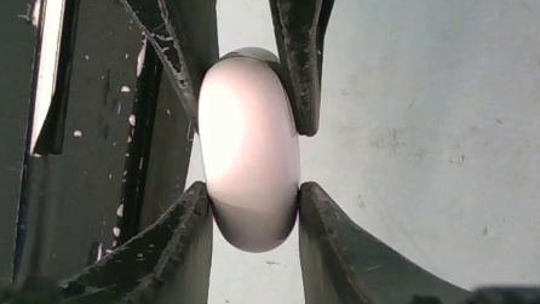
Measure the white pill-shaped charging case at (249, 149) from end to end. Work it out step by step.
Actual size ≈ 5.3 cm
Edges: (237, 51), (263, 251)
Size in the image = √((263 - 237)² + (251 - 51)²) = 202 px
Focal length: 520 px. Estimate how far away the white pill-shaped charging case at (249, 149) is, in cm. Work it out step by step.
Depth = focal length · actual size / size in the image = 520 · 5.3 / 202 = 13.6 cm
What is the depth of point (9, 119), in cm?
29.7
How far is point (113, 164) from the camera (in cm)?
29.7
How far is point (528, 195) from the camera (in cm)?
27.7
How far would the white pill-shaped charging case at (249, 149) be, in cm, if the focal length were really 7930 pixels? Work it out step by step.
Depth = focal length · actual size / size in the image = 7930 · 5.3 / 202 = 208.1 cm
